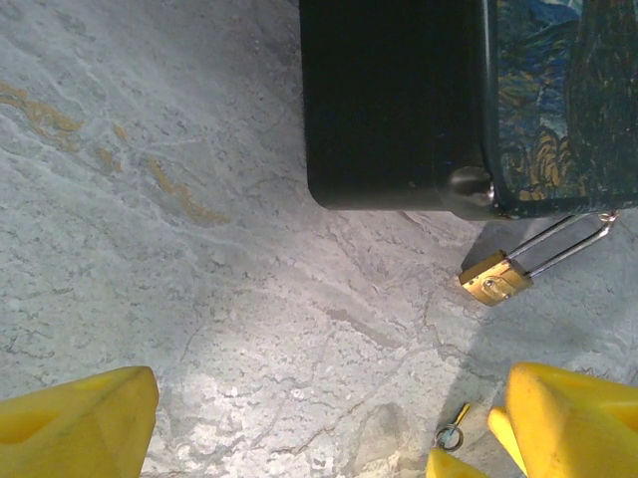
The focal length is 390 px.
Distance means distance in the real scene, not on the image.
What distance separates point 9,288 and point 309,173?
0.345ft

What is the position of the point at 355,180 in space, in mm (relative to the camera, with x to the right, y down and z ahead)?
(11, -20, 131)

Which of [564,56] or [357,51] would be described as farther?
[357,51]

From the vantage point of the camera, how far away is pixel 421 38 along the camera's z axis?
0.315 ft

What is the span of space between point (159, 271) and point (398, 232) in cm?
10.6

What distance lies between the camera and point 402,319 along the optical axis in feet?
0.623

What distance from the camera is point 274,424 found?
0.159 m

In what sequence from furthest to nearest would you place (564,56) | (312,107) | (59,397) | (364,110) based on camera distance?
(312,107)
(364,110)
(564,56)
(59,397)

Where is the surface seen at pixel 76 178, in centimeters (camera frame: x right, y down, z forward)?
(-7.6, -1.9, 11.9)

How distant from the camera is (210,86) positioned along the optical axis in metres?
0.137

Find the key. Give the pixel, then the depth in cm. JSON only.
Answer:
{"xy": [454, 430], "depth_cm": 21.5}

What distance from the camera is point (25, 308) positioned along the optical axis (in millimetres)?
115

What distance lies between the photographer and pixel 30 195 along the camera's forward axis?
11.4cm

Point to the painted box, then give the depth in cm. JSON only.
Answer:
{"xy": [563, 100], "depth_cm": 9.8}

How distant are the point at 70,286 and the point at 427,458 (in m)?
0.188

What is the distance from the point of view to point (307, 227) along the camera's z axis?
0.527 ft

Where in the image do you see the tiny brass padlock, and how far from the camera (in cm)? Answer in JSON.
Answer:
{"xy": [493, 278], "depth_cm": 19.2}

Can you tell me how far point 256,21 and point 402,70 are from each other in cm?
7.1

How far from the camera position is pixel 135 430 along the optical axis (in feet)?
0.275

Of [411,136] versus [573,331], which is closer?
[411,136]
